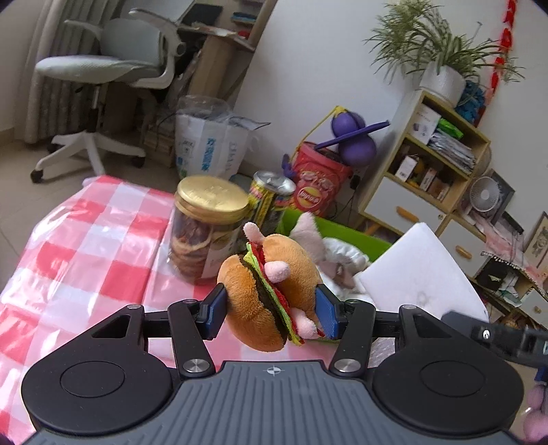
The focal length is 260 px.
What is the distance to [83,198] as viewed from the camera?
33.6 centimetres

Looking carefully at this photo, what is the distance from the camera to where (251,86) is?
1.212 meters

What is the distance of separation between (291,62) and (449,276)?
1.301 m

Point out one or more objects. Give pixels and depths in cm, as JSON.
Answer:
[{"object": "yellow-and-black printed tin can", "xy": [271, 199], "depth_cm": 29.9}, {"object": "tan plush hamburger toy", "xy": [271, 291], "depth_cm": 13.6}, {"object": "red-and-white checked tablecloth", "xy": [89, 246], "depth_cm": 27.2}]

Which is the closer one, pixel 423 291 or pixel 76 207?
pixel 423 291

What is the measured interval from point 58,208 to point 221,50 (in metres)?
1.127

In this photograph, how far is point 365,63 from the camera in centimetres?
99.9

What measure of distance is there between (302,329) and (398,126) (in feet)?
3.670

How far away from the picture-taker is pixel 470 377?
0.044 meters

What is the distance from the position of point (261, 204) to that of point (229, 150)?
832 millimetres

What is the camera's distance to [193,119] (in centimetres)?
94.1

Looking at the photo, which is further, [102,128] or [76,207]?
[102,128]

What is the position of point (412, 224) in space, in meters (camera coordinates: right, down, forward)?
(0.631, -0.030, 1.041)

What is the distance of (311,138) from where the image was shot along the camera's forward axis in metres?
1.217

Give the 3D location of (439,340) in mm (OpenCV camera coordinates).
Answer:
(53, 35, 64)

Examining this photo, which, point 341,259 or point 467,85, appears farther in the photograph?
point 467,85

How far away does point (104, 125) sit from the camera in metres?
1.221

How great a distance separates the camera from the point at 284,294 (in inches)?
5.64
